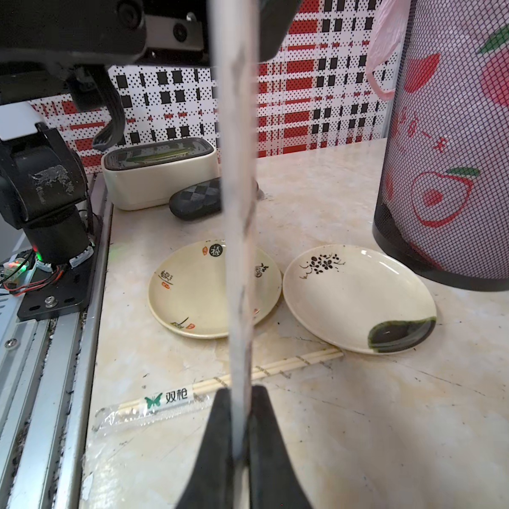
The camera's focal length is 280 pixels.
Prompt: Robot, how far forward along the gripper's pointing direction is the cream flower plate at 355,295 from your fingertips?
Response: The forward distance from the fingertips along the approach axis to the cream flower plate at 355,295 is 206 mm.

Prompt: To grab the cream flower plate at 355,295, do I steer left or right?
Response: The cream flower plate at 355,295 is positioned to the gripper's right.

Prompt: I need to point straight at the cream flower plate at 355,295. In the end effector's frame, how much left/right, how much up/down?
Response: Aligning the claw with the cream flower plate at 355,295 in gripper coordinates takes 131 mm to the right and 99 mm down.

